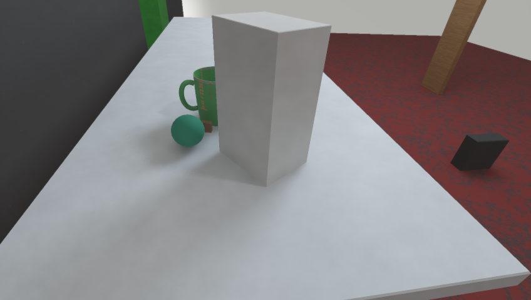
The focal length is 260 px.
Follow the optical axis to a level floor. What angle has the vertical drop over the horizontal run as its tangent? 35 deg
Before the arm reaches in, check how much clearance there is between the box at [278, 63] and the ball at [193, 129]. 31 millimeters
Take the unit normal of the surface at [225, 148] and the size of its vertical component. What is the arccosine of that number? 90 deg
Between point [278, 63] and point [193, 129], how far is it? 208 millimeters
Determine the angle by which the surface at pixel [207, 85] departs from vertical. 0 deg
